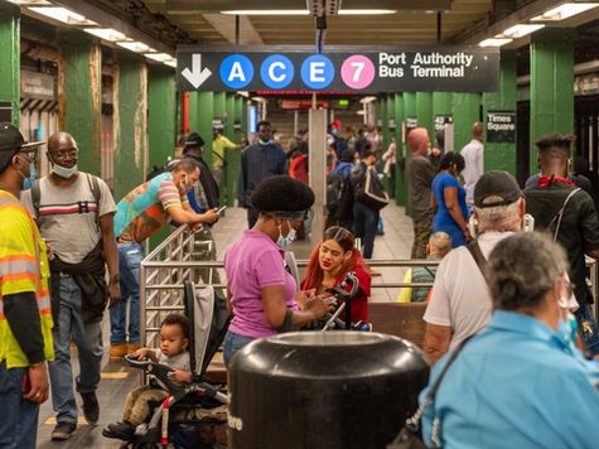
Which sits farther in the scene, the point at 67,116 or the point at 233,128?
the point at 233,128

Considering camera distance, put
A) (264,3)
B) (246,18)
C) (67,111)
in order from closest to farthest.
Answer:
(264,3)
(67,111)
(246,18)

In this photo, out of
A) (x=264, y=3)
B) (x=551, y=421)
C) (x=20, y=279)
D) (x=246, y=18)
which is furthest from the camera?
(x=246, y=18)

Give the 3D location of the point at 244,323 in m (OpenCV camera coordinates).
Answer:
(-0.24, 0.44, 6.67)

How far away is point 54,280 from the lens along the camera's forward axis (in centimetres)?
887

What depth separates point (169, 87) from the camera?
2169 cm

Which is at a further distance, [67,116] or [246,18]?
[246,18]

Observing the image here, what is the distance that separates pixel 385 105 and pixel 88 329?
30.0 metres

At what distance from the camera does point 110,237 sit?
28.8 feet

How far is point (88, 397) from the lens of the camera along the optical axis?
31.2ft

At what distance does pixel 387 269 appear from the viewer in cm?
1834

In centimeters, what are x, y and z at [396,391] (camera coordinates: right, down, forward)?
(29, 50, 448)

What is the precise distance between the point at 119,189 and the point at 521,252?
552 inches

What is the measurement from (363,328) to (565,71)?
660cm

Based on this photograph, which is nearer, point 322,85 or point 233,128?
point 322,85

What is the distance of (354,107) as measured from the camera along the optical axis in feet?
169

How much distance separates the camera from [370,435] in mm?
4446

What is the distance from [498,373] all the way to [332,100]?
29.0 metres

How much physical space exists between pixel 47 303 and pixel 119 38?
759cm

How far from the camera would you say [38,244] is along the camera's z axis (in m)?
5.88

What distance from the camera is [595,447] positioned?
10.8 feet

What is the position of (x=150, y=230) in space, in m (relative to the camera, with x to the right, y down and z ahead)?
(-1.08, 0.04, 11.08)

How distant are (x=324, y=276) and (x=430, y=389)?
12.5ft
